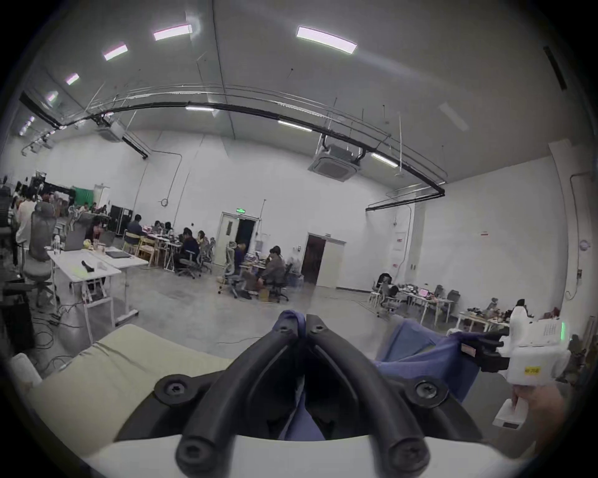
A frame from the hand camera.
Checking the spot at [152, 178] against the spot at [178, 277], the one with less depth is the spot at [178, 277].
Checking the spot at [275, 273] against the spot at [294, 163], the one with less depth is the spot at [275, 273].
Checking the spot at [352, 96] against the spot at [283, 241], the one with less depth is the spot at [352, 96].
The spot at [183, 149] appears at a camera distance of 6.13 metres.
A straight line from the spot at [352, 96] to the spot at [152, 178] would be 8.30 metres long.
